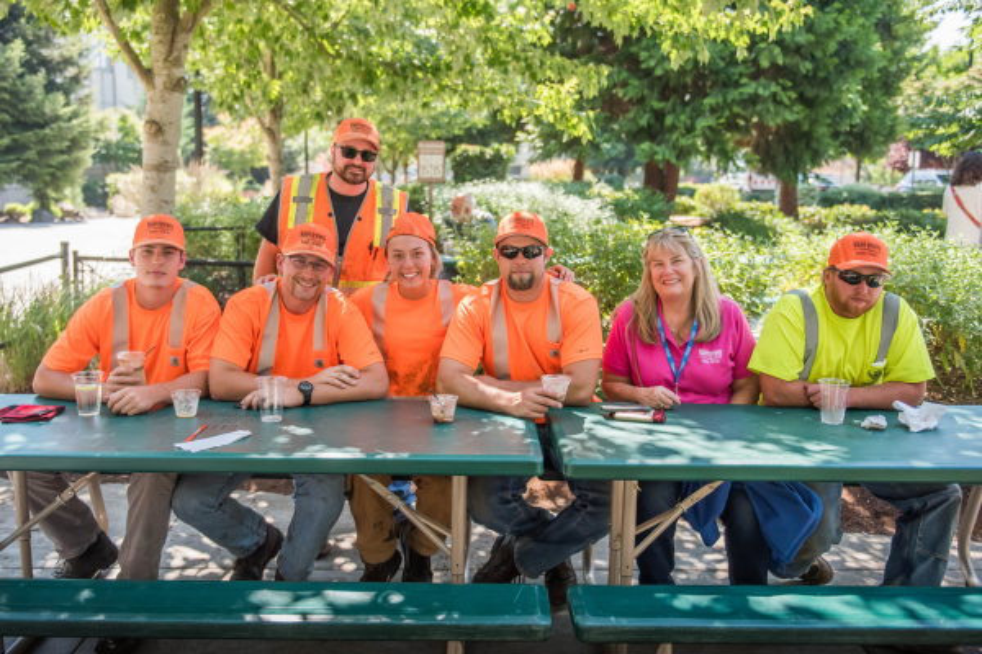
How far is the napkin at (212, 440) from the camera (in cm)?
298.4
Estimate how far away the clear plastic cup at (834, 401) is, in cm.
343.2
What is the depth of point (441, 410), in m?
3.309
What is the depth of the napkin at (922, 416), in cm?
341.4
